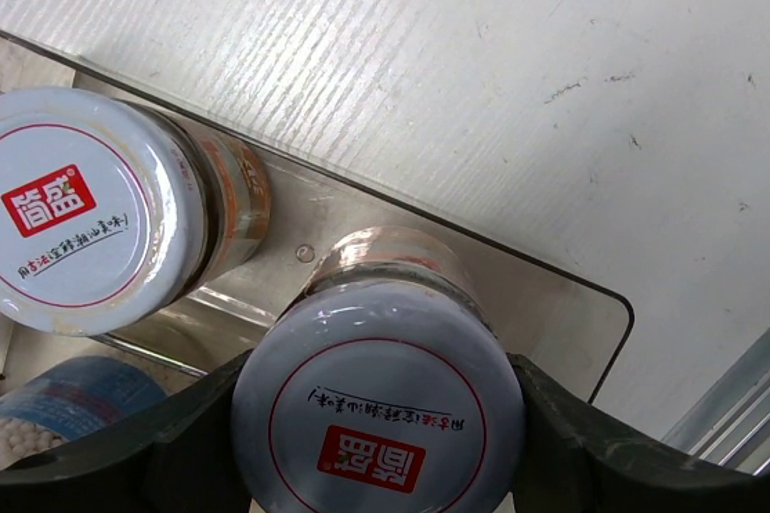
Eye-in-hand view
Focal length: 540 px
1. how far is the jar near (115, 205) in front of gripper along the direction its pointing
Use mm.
Approximately 20 mm.
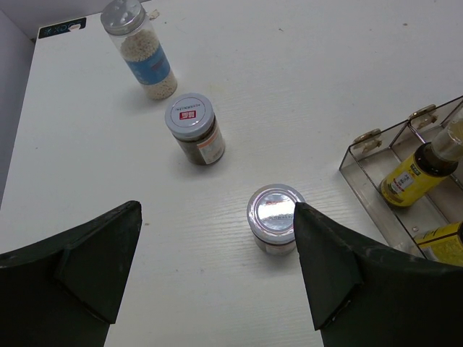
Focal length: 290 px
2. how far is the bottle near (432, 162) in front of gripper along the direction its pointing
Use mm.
Approximately 92 mm.
